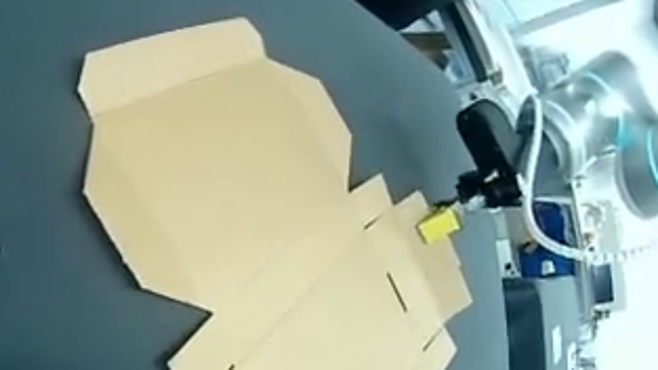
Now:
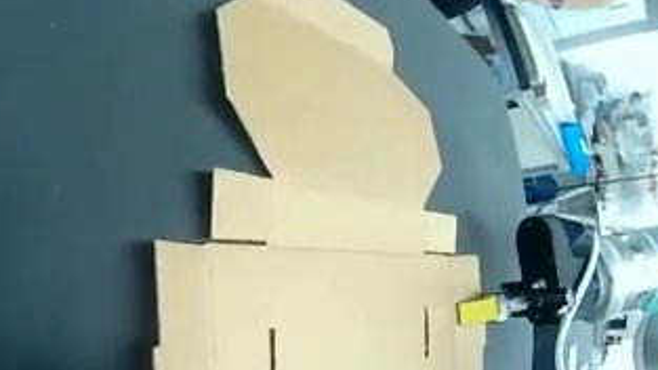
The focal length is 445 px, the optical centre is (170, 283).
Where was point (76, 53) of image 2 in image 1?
[14, 127]
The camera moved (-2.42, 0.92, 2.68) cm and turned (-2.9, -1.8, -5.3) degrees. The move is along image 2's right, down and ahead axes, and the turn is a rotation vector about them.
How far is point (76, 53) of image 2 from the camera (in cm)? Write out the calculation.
Same point in image 1: (14, 127)
Lens distortion: too large to triangulate
Depth ≈ 19.5 cm
